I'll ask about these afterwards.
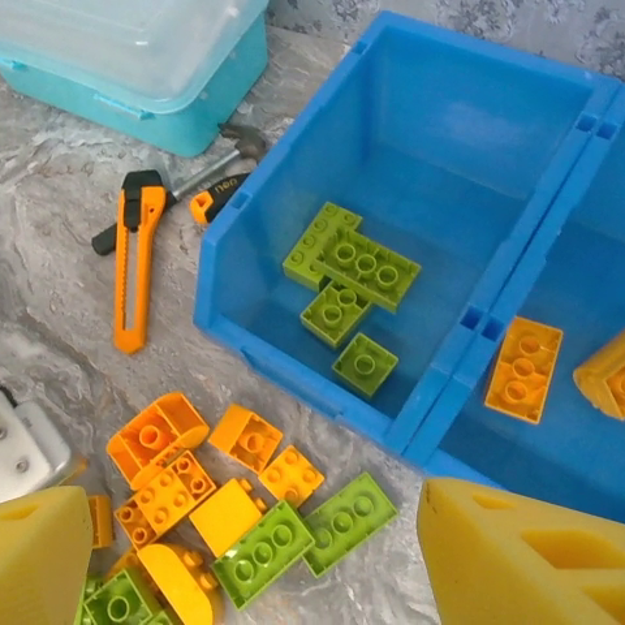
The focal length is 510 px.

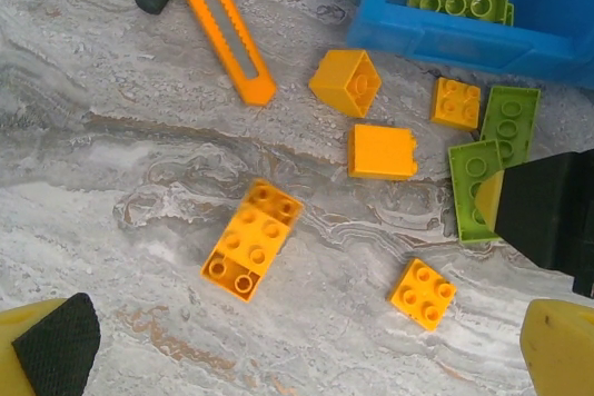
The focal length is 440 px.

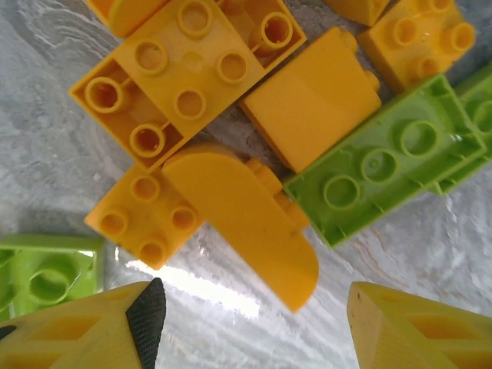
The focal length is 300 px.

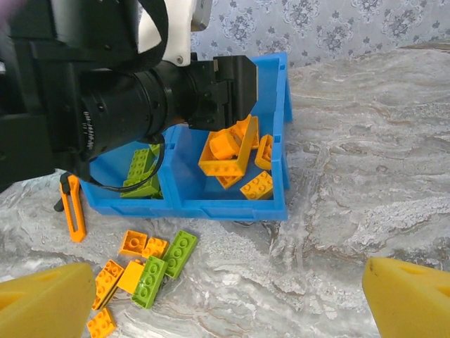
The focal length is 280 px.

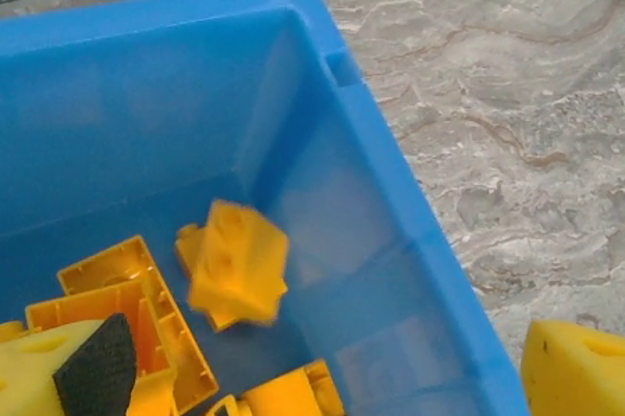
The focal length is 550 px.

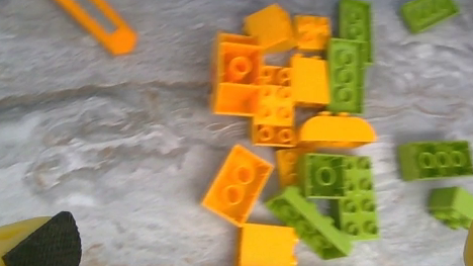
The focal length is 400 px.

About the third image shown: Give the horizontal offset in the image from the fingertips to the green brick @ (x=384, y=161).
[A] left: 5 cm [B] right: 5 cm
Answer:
B
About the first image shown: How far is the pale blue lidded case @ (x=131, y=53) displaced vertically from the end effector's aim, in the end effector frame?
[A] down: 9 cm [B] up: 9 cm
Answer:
B
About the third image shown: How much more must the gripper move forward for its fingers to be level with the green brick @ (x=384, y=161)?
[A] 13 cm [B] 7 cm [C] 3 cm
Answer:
C
